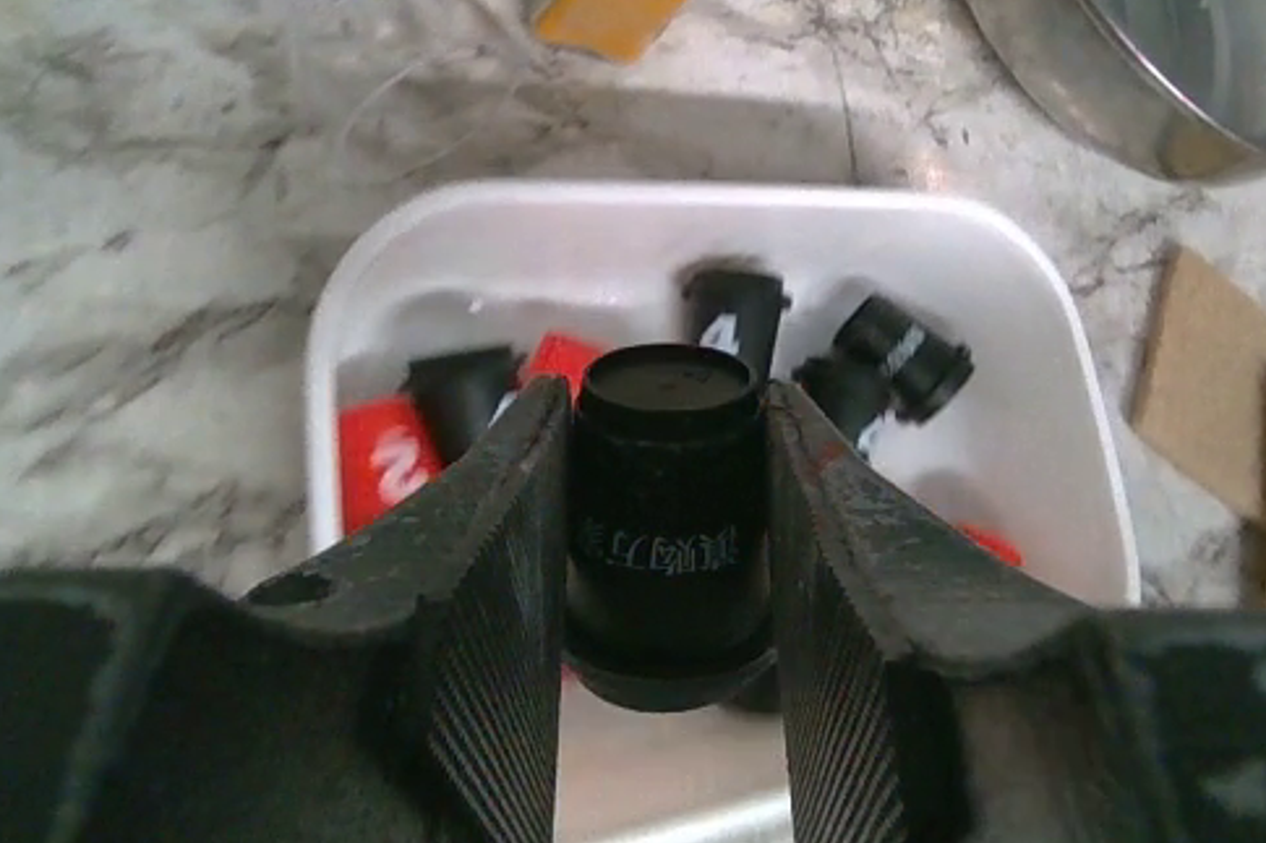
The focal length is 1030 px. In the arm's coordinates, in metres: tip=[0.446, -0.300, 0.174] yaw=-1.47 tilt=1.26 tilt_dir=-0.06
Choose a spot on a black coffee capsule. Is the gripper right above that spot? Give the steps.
Black coffee capsule: pixel (927, 366)
Spot straight below the gripper: (642, 400)
Gap right in the picture ≈ 0.165 m
Gap up in the picture ≈ 0.056 m
Picture right, in the arm's axes = (cos(yaw), sin(yaw)) = (cos(-1.47), sin(-1.47)) = (0.101, -0.995)
Picture up, in the arm's axes = (-sin(yaw), cos(yaw)) = (0.995, 0.101)
Move = gap right * picture right + gap up * picture up = 0.165 * (0.101, -0.995) + 0.056 * (0.995, 0.101) = (0.072, -0.159) m
Target = tip + move = (0.446, -0.300) + (0.072, -0.159) = (0.518, -0.459) m
Length of the move = sqrt(0.072^2 + (-0.159)^2) = 0.175 m
Lined up (within 0.02 m)? 0.175 >= 0.02, so no
